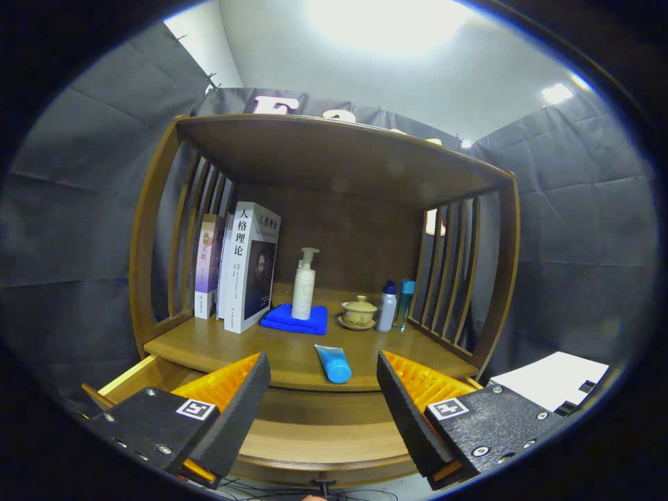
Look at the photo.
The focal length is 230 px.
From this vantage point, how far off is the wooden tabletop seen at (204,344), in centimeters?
about 28.7 centimeters
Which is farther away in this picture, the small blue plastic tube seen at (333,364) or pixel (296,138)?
pixel (296,138)
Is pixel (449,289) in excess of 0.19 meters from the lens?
yes
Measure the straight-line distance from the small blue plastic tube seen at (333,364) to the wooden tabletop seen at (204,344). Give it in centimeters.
about 20.5 centimeters
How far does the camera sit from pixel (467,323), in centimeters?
about 105.0 centimeters
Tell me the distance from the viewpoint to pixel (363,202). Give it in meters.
about 0.616 meters
